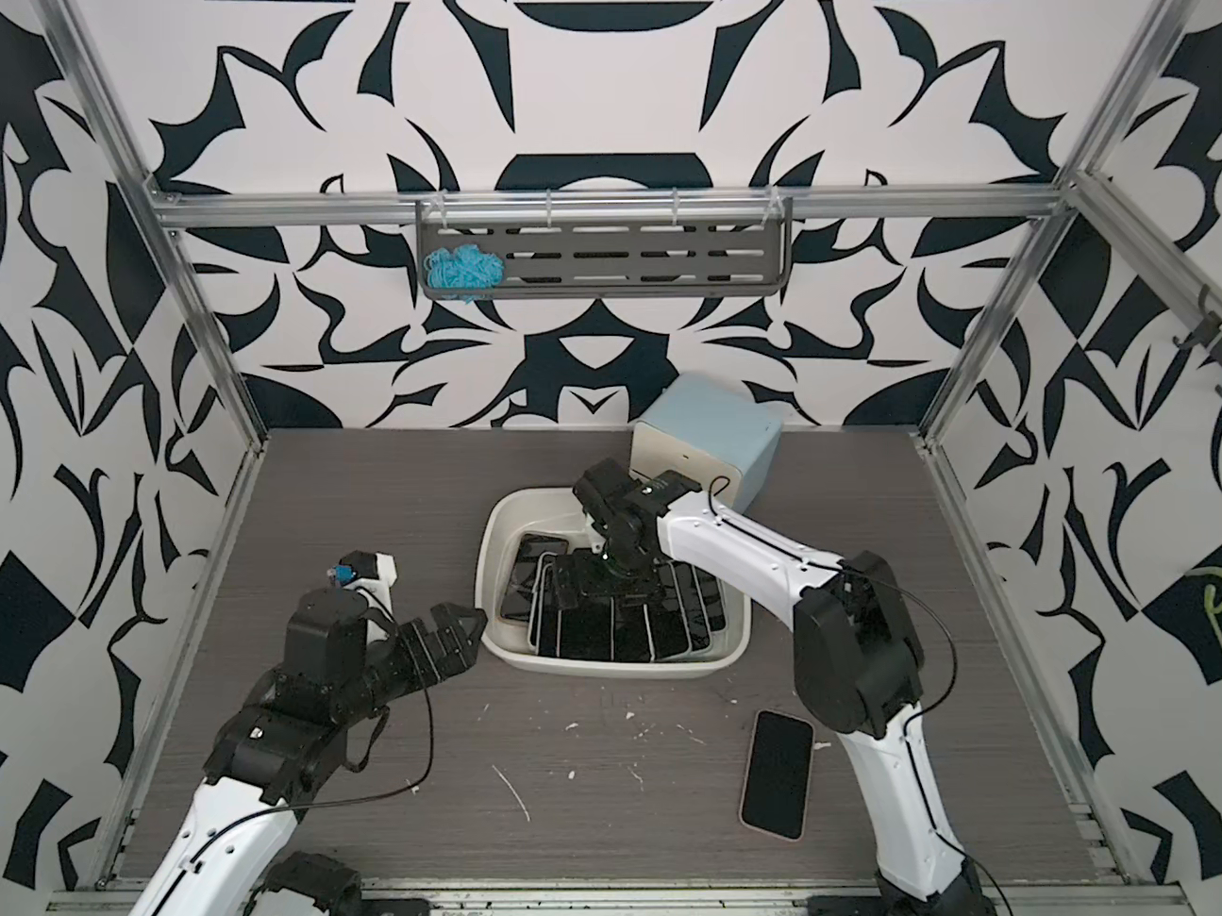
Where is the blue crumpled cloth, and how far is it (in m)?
(466, 272), 0.922 m
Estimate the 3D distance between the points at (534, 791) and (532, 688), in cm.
12.8
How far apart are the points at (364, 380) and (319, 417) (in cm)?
12.5
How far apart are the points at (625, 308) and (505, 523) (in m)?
0.377
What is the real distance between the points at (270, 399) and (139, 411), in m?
0.275
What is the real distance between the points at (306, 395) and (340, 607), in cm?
72.4
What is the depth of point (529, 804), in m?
0.845
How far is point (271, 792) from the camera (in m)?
0.506
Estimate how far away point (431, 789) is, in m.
0.857
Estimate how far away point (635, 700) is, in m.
0.924
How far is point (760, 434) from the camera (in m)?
1.003
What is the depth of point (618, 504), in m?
0.745
